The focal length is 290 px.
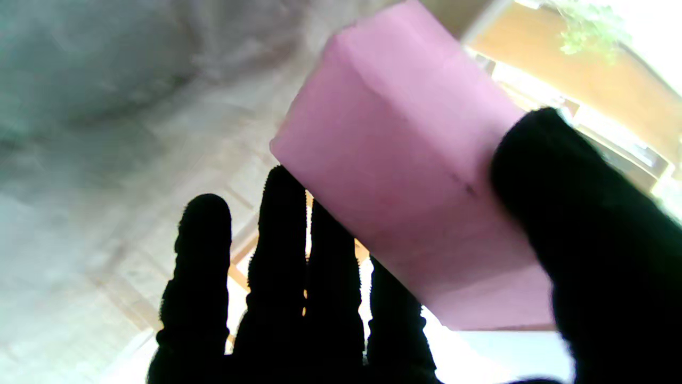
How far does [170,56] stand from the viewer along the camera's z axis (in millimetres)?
66

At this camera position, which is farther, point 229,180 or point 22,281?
point 229,180

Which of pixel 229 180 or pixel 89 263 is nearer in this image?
pixel 89 263

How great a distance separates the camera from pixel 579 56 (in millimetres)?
443

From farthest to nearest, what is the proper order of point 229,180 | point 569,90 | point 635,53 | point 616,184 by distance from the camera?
point 635,53 → point 569,90 → point 229,180 → point 616,184

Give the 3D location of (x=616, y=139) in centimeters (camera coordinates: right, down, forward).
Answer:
(38.1, -7.3, 38.5)

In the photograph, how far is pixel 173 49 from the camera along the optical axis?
0.214ft

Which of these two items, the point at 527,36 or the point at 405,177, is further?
the point at 527,36

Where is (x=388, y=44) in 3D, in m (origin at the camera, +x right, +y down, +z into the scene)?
(0.013, -0.035, 0.068)

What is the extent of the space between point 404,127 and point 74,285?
0.129m

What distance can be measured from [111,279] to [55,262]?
0.049 meters

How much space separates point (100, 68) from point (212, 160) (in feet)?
0.225

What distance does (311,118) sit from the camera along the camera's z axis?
80mm

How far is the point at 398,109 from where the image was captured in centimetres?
6.7

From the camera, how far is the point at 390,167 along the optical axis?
0.256ft

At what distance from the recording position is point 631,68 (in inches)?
17.41

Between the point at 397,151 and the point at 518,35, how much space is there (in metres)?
0.544

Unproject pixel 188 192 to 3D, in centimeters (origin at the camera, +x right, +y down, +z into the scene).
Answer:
(-6.5, -0.1, 12.9)

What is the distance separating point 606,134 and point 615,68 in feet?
0.447

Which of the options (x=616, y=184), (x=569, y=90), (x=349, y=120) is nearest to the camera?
(x=616, y=184)

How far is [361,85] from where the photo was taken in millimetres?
68

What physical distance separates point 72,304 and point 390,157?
13.9 cm

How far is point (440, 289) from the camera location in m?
0.096
